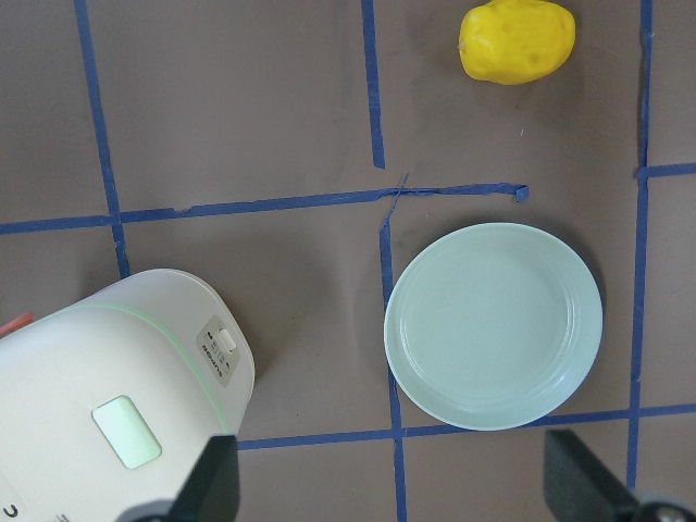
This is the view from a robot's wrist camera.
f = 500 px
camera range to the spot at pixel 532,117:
44.0 cm
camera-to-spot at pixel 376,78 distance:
43.2 cm
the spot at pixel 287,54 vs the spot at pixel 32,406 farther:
The spot at pixel 287,54
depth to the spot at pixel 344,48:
42.7 cm
